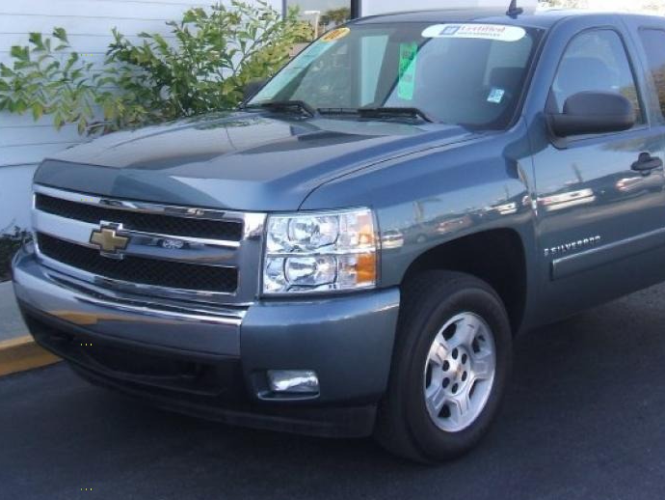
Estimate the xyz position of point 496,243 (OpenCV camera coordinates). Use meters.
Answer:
(0.76, -0.03, 4.78)

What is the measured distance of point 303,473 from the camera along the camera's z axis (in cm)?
454

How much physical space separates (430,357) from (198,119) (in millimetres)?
1962

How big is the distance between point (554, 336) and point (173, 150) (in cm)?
317

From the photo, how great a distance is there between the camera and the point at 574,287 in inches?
203

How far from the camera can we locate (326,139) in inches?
182

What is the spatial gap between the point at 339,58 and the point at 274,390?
250cm

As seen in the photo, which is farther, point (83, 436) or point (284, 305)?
point (83, 436)

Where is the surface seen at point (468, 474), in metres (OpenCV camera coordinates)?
(0.59, 0.96, 4.50)

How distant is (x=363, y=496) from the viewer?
430cm

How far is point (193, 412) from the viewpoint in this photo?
13.9 feet

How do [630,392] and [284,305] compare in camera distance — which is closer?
[284,305]

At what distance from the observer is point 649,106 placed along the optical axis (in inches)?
223

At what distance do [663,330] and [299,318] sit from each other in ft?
12.3

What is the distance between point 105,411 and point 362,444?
1.37 metres

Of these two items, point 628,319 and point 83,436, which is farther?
point 628,319

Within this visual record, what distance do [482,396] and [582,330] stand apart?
2.40m

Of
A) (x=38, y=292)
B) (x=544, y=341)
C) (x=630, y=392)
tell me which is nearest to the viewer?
(x=38, y=292)

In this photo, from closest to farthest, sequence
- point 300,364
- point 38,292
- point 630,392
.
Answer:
point 300,364, point 38,292, point 630,392

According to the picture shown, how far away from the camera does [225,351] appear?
3.95 m

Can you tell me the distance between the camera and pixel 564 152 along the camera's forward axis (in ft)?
16.3

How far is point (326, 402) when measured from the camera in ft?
13.2

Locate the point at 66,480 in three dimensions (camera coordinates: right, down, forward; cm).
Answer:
(-112, 97, 449)
